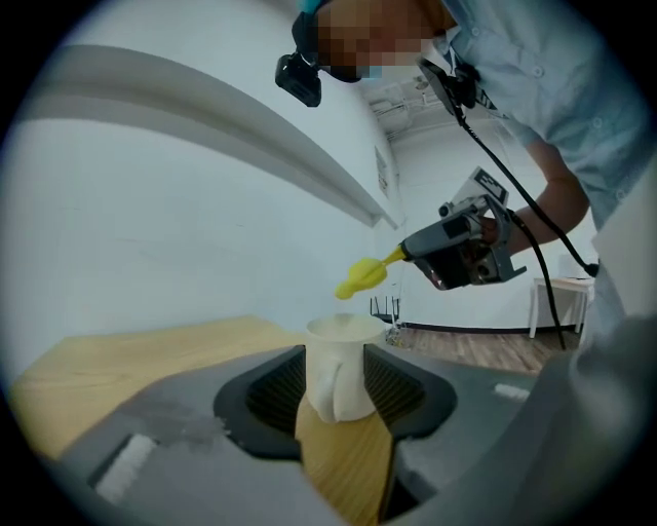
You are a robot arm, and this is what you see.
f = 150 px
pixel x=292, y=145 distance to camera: 59.5 cm
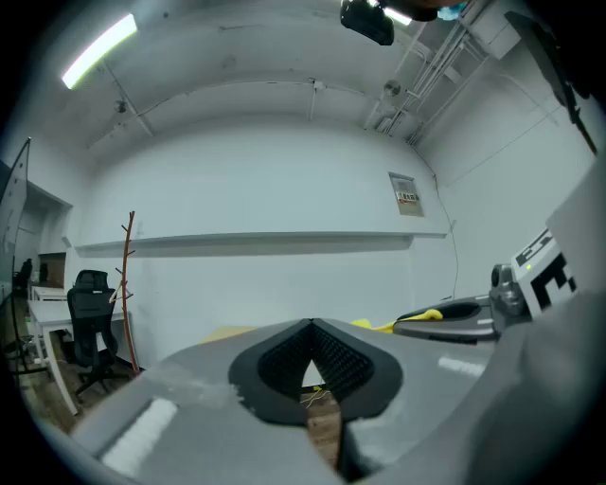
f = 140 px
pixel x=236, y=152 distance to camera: 117.3 cm
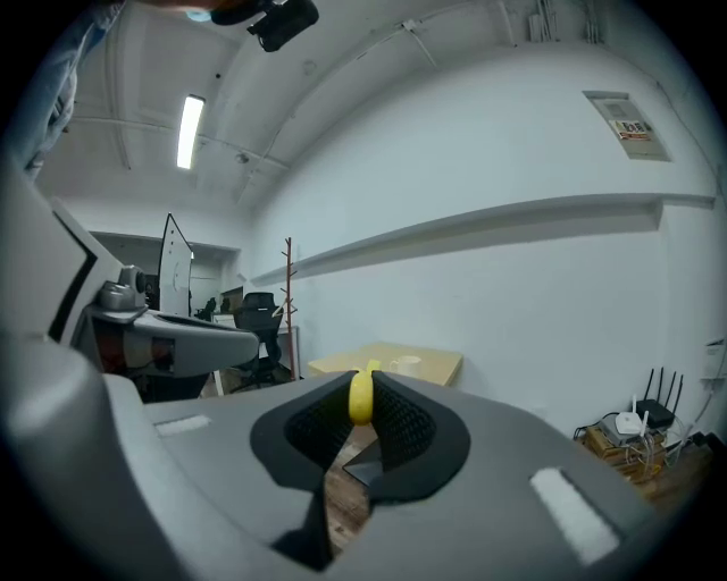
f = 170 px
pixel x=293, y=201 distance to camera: 188.2 cm
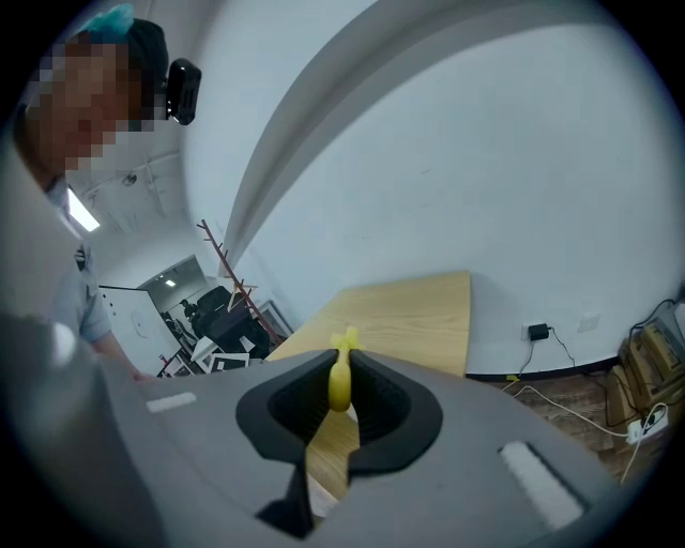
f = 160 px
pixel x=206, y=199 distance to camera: 110.3 cm
